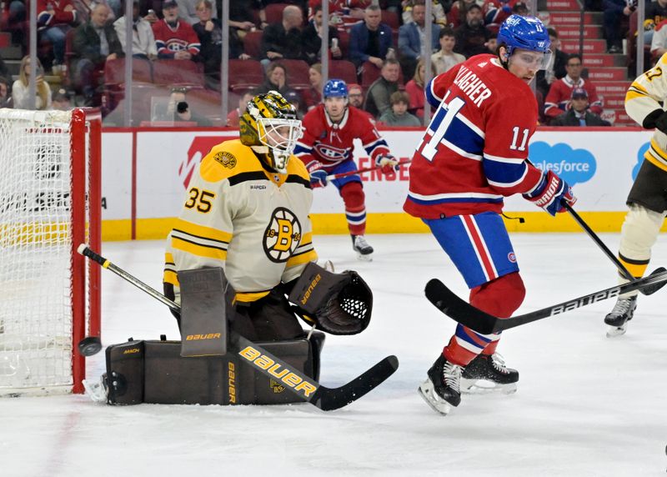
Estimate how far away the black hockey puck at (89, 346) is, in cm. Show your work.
Endpoints: (78, 346), (102, 346)
Physical size ≈ 7.0 cm
Size in the image = 102 - 78 = 24 px
Focal length ≈ 2200 px
Depth = focal length · physical size / size in the image = 2200 · 7.0 / 24 = 641.7 cm
